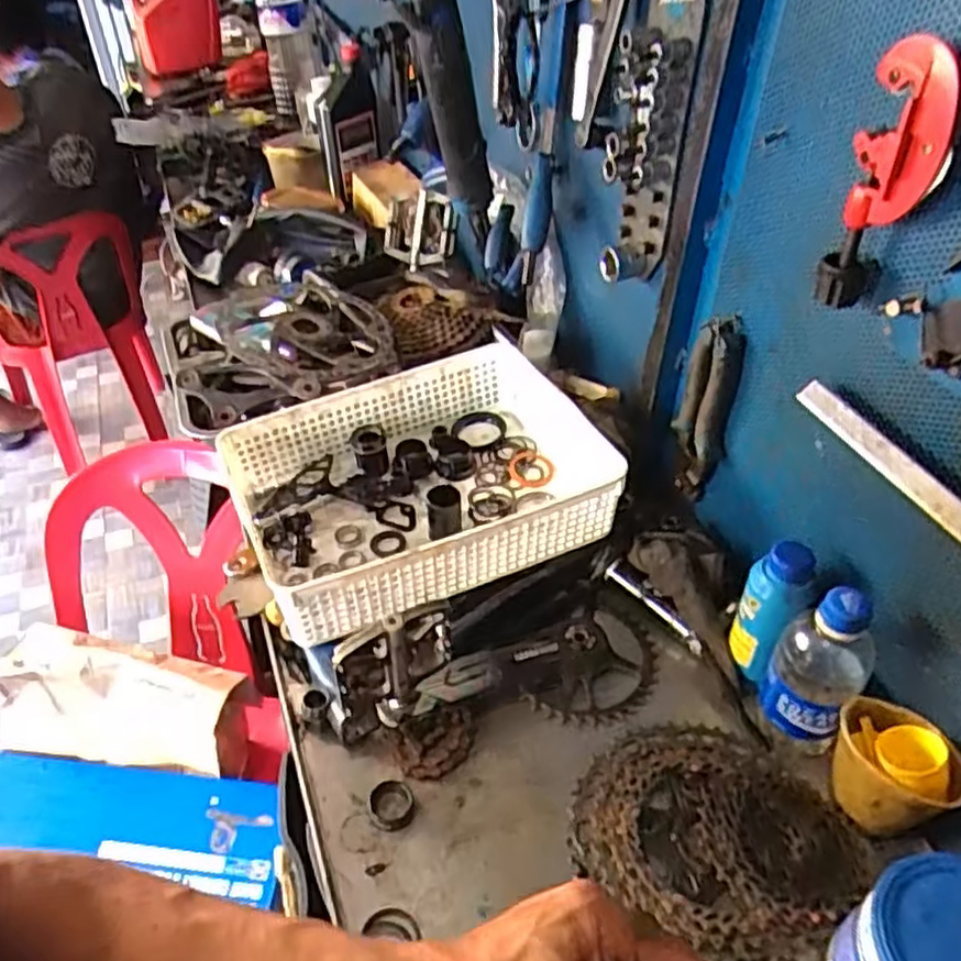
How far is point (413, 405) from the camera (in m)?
0.71
